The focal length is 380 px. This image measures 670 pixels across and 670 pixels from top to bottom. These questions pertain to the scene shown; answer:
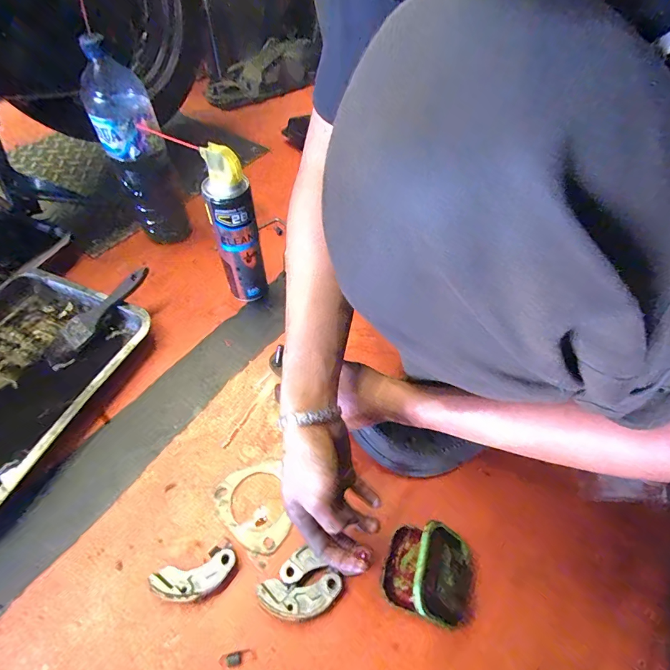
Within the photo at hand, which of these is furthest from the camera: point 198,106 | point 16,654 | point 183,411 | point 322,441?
point 198,106

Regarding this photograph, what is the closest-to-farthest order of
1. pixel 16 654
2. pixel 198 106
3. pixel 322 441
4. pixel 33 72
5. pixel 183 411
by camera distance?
pixel 322 441
pixel 16 654
pixel 183 411
pixel 33 72
pixel 198 106

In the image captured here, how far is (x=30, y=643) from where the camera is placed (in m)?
0.362

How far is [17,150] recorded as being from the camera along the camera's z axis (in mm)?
854

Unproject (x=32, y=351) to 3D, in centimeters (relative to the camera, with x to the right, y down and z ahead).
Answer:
(-44.1, 2.4, 55.4)

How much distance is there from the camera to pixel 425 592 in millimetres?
347

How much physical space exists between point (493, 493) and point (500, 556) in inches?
2.70

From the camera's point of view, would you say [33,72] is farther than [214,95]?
No

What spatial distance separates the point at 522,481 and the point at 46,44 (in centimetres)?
103.3

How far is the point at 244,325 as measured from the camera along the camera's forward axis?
1.985 feet

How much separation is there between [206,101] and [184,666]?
4.107ft

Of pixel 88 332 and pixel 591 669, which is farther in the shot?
pixel 88 332

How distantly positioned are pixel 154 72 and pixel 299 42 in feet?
1.789

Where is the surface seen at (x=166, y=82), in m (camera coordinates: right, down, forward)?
(-0.405, -0.609, 0.913)

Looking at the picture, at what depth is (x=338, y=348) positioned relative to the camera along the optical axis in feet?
1.167

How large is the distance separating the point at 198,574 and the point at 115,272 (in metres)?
0.530

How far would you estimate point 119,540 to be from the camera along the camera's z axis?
418 millimetres

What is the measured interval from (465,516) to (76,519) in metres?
0.450

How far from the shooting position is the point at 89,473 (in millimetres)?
456

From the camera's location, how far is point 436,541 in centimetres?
36.7

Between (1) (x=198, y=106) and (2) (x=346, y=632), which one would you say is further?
(1) (x=198, y=106)

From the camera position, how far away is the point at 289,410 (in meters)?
0.328

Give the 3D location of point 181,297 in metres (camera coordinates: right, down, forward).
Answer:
(-0.259, -0.063, 0.639)
